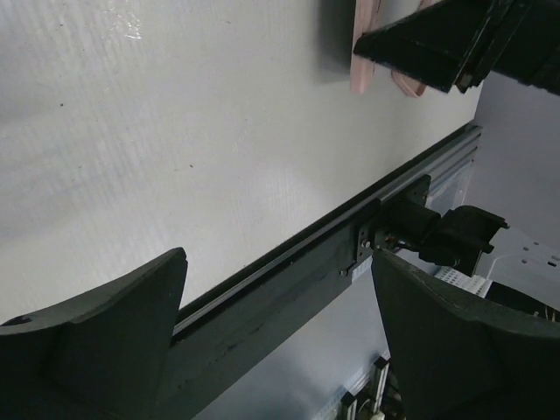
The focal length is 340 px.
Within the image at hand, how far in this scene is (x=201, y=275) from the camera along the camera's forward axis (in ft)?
1.043

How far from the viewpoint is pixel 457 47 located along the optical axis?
24.0 centimetres

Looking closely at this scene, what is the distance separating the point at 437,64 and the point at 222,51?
0.156 metres

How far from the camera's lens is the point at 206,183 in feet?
0.912

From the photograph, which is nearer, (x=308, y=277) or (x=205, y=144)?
(x=205, y=144)

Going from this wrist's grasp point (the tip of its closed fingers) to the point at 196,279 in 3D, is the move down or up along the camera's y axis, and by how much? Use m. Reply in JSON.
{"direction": "down", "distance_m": 0.042}

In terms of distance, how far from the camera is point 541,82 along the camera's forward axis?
0.837ft

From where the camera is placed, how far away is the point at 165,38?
211 millimetres

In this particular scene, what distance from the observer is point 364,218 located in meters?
0.480

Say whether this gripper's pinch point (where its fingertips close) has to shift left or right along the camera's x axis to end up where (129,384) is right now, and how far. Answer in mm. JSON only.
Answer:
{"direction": "left", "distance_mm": 41}

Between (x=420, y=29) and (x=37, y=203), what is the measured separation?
0.913 feet

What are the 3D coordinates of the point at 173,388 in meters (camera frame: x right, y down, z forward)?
(-0.111, 0.178, 0.350)

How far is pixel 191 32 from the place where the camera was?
21.9cm

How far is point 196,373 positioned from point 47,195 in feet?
0.819

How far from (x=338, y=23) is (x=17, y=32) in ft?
0.788

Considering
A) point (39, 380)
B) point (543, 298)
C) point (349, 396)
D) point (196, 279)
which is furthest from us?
point (349, 396)

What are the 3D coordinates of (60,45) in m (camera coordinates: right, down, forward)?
(-0.115, -0.088, 0.177)

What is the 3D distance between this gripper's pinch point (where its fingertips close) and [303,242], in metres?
0.269

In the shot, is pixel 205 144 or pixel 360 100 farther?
pixel 360 100

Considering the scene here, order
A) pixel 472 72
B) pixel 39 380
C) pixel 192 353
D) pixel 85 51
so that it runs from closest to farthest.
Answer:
pixel 39 380 → pixel 85 51 → pixel 472 72 → pixel 192 353

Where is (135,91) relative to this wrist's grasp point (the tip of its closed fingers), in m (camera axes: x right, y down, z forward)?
(-0.089, -0.094, 0.061)

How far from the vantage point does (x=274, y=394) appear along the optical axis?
0.525m

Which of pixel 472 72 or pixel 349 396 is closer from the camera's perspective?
pixel 472 72

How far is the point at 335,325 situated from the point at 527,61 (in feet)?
1.464

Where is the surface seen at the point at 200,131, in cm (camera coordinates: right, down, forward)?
(-6.0, -6.2, 25.5)

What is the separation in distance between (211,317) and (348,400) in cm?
56.0

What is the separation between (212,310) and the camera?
13.75 inches
